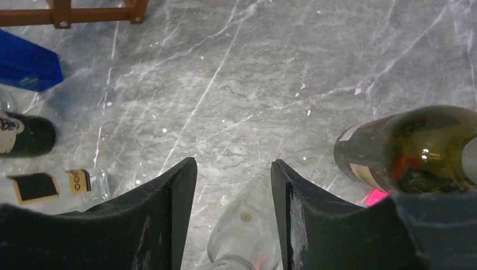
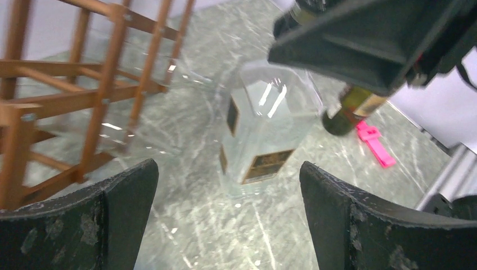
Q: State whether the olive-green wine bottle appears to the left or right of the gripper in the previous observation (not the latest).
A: Left
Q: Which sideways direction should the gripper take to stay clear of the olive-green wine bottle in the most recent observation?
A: Left
